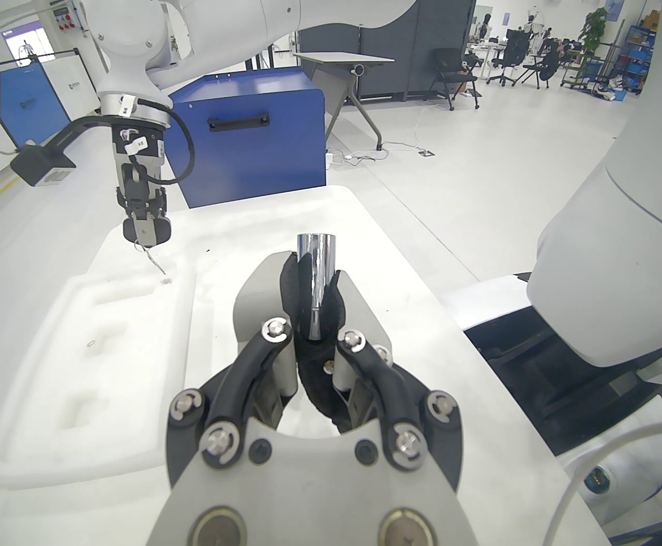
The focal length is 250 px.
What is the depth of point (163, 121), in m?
0.284
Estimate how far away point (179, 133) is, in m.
0.573
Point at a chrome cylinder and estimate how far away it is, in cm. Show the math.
Position in the image: (316, 249)
Edge pixels: (316, 233), (316, 339)
Size in the image = 339 - 233 = 106 px
Real size ≈ 5.2 cm
Distance = focal length × real size / size in the image = 250 × 5.2 / 106 = 12.3 cm
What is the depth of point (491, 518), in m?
0.200
